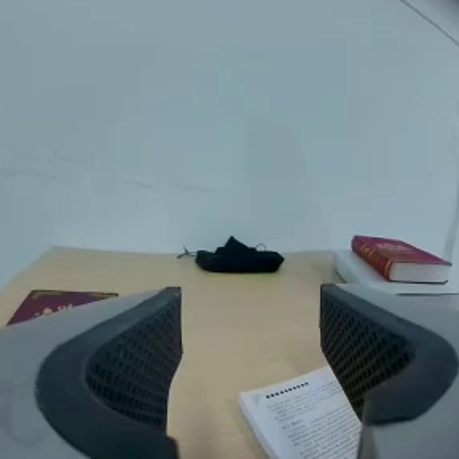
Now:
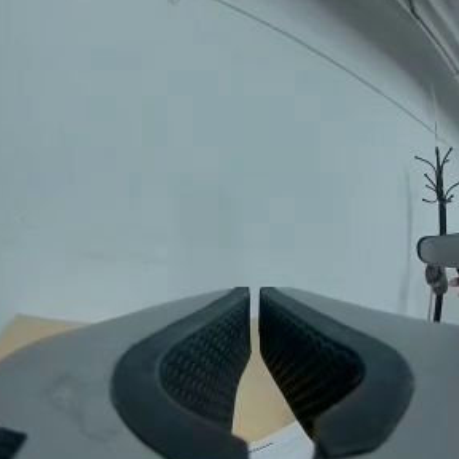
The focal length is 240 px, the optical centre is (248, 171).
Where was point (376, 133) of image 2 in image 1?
[429, 64]
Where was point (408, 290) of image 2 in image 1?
[455, 240]
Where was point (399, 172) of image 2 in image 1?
[452, 110]
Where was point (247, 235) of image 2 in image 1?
[290, 163]
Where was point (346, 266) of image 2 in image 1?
[394, 205]
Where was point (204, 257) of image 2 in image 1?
[244, 185]
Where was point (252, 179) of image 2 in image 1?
[294, 104]
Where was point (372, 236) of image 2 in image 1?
[422, 176]
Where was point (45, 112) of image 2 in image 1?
[74, 46]
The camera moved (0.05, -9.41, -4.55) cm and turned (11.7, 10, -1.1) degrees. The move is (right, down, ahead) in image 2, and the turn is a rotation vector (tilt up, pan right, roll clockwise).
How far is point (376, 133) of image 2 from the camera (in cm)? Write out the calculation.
In image 1: (429, 64)
Lens distortion: too large to triangulate
Depth ~ 148.0 cm
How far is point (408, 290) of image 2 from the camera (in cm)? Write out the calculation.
In image 1: (455, 240)
Lens distortion: too large to triangulate
Depth ~ 144.5 cm
